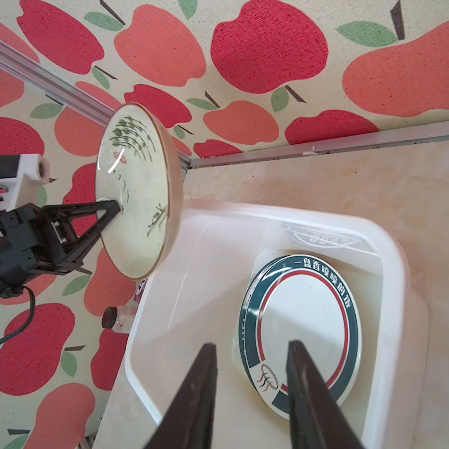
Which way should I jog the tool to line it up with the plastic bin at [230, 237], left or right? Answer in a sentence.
Measured against the claw, the plastic bin at [230, 237] lies left.
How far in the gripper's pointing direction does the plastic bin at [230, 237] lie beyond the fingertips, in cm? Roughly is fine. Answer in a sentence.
To be level with the plastic bin at [230, 237], the gripper must still advance 32 centimeters.
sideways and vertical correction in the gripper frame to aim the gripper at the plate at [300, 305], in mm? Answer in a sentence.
The gripper should go 70 millimeters to the right and 199 millimeters down.
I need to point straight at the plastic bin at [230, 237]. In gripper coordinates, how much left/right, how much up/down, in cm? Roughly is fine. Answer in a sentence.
Move the gripper 3 centimeters to the left and 16 centimeters down.
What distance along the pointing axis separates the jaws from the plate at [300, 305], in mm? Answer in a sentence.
The approach-axis offset between the TCP and the plate at [300, 305] is 220 millimeters.
